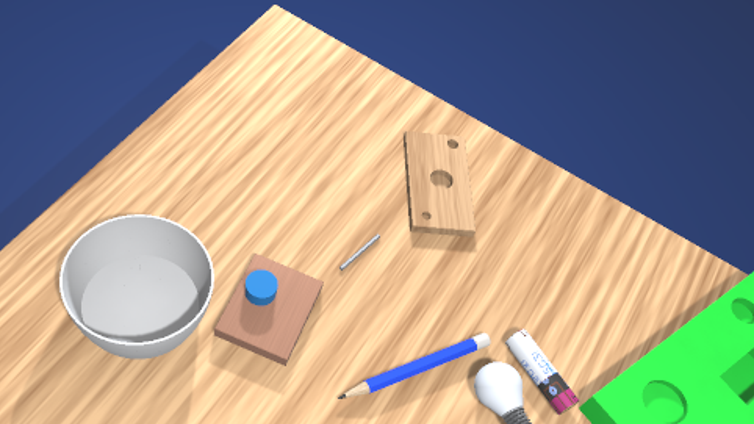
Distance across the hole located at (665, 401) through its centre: 3.4 cm
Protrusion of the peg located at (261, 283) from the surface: 1.2 cm
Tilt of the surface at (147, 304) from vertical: 90°
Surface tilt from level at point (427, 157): 0°
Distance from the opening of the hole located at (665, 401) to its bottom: 0.6 cm
